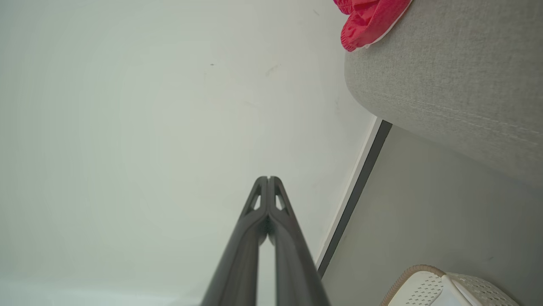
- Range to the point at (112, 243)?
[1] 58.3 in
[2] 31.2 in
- 2
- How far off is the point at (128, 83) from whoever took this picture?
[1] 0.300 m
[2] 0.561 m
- 2
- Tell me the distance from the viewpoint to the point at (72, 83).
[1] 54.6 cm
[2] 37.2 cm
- 1
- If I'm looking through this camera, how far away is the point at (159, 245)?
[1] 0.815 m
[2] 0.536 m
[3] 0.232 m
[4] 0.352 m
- 1
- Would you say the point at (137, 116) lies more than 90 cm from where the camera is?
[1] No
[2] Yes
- 1
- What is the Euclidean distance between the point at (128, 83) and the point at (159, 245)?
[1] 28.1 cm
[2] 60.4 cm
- 2
